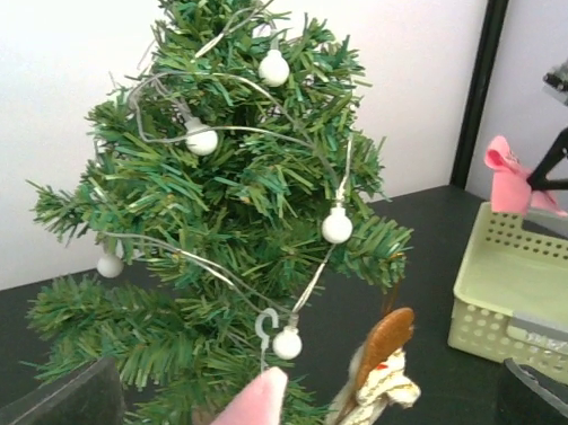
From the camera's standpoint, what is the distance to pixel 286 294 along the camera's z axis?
0.233 meters

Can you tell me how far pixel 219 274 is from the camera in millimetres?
187

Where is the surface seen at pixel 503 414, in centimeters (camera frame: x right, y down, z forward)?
(4.4, 4.1, 8.5)

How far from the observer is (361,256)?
248 mm

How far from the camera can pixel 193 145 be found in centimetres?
21.7

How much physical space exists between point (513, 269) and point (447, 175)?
1.325 ft

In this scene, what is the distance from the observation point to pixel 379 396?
10.67 inches

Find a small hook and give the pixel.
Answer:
(267, 327)

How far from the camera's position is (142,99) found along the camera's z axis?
243mm

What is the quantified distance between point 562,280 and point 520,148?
0.348 meters

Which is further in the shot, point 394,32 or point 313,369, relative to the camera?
point 394,32

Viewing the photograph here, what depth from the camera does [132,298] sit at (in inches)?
12.05

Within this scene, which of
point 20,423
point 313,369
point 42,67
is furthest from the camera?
point 42,67

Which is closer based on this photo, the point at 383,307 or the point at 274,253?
the point at 274,253

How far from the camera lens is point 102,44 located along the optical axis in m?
0.580

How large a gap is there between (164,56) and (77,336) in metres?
0.184

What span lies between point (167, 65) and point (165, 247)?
84 mm

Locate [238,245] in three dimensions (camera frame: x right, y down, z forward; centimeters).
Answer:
(-2.3, 1.7, 23.4)
